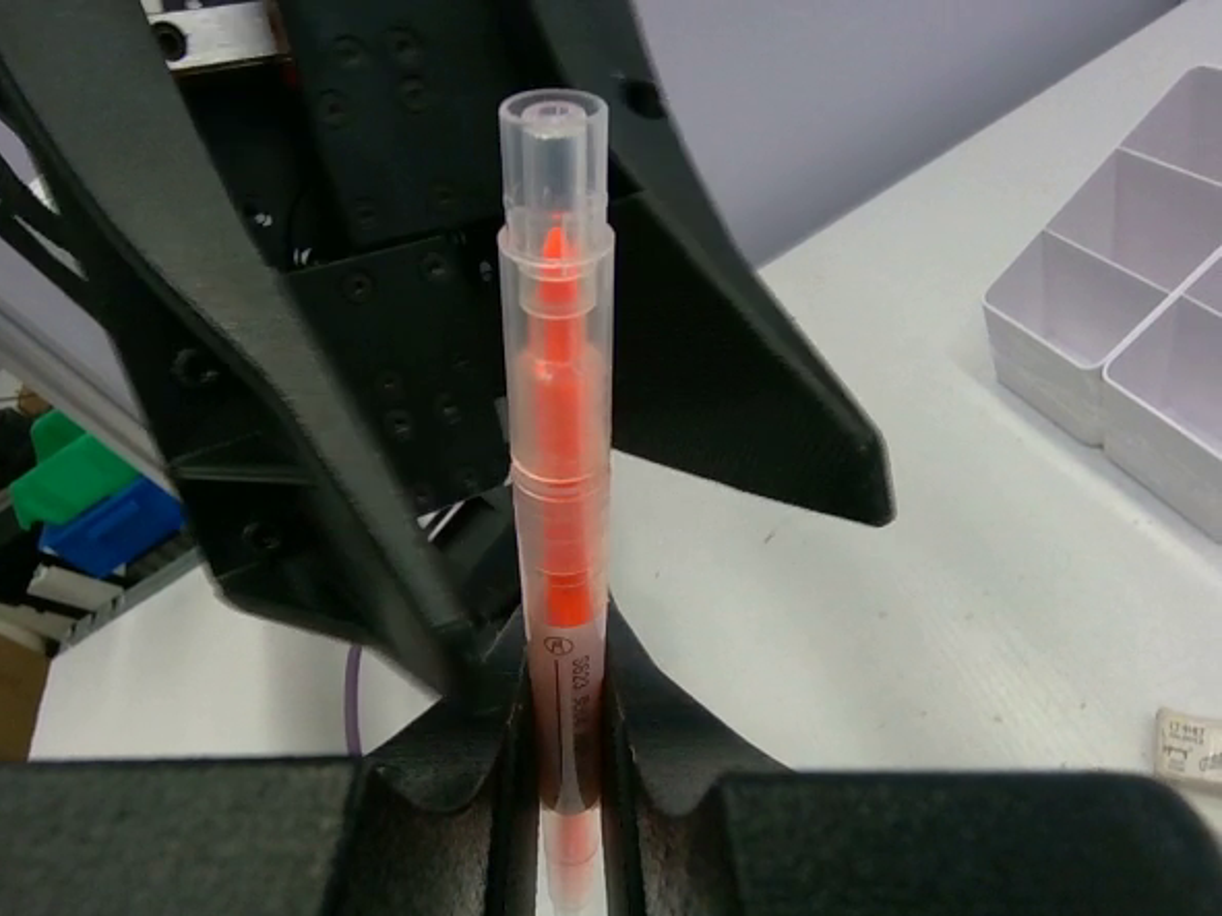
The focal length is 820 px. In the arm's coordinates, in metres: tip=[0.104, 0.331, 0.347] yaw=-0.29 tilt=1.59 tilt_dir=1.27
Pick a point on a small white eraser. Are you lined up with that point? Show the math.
Small white eraser: pixel (1185, 747)
Going straight down, the gripper lands at: (569, 606)
Gap right in the picture ≈ 0.145 m
Gap up in the picture ≈ 0.070 m, after correcting for the viewing angle (in raw pixels, the point is below the landing spot)
Picture right, in the arm's axes = (cos(yaw), sin(yaw)) = (cos(-0.29), sin(-0.29)) = (0.958, -0.286)
Picture up, in the arm's axes = (-sin(yaw), cos(yaw)) = (0.286, 0.958)
Move = gap right × picture right + gap up × picture up = 0.145 × (0.958, -0.286) + 0.070 × (0.286, 0.958) = (0.159, 0.026) m
Goal = tip + move = (0.104, 0.331) + (0.159, 0.026) = (0.263, 0.357) m
Length of the move = √(0.159² + 0.026²) = 0.161 m
Lined up (within 0.02 m)? 0.161 ≥ 0.02, so no
